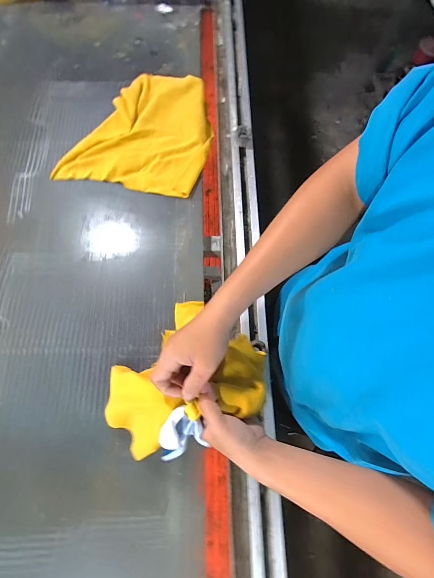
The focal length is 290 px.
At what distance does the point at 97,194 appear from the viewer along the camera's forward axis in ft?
2.21

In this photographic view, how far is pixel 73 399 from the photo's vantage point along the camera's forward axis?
53.5 cm

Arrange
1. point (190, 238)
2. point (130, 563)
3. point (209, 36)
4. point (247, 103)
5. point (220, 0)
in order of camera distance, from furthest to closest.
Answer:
point (209, 36), point (220, 0), point (247, 103), point (190, 238), point (130, 563)

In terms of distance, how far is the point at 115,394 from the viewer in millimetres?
477

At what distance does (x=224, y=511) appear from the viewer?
730 mm

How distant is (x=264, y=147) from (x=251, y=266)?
1.59 m

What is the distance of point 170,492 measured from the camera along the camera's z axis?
0.49 m

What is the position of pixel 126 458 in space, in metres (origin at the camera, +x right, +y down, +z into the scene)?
(-0.156, 0.291, 0.506)

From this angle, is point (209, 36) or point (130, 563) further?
point (209, 36)

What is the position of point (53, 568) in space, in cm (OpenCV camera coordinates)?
(-25.3, 43.4, 45.5)

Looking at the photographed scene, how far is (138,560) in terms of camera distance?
47.0 centimetres

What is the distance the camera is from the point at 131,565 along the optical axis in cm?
46.8

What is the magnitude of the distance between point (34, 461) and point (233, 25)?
1.16 meters

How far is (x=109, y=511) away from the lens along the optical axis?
1.577 ft

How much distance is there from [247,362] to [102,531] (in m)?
0.36

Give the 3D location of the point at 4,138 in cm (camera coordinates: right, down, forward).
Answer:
(-50.6, -35.8, 70.0)

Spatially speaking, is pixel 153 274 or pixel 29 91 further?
pixel 29 91

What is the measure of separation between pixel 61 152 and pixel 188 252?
15.80 inches

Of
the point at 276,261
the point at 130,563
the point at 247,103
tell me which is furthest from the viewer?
the point at 247,103

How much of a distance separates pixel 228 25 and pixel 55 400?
3.446 ft

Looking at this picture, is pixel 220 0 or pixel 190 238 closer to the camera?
pixel 190 238

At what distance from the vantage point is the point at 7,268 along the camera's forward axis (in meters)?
0.60

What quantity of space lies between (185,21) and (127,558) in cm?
127.4
